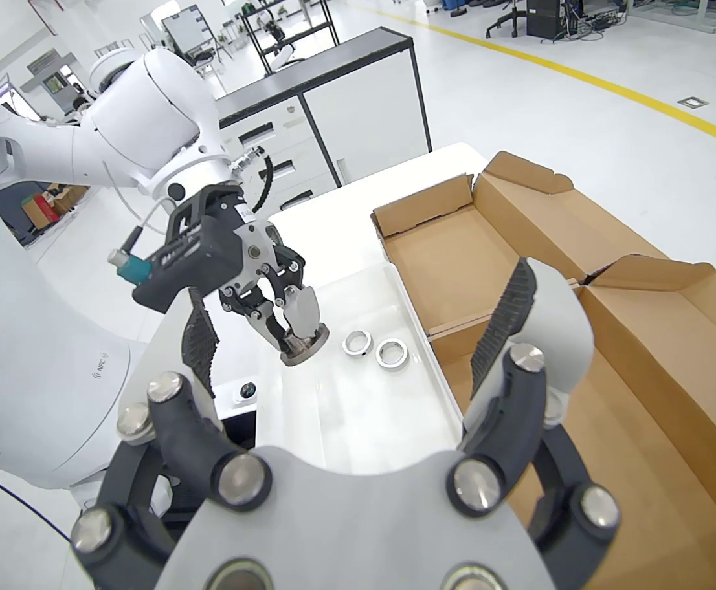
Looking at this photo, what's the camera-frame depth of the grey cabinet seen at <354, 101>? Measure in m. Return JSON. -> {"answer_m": 0.93}
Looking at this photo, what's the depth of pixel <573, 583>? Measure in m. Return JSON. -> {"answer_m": 0.05}
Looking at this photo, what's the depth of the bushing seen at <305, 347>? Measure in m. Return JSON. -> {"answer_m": 0.31}
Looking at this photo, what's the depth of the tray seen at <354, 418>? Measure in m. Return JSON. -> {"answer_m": 0.45}
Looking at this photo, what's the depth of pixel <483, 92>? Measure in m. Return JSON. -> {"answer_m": 2.42}
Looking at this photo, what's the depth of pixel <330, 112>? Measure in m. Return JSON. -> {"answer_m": 0.94}
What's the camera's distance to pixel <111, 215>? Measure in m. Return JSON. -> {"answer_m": 3.25}
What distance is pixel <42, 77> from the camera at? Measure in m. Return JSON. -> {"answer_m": 4.50}
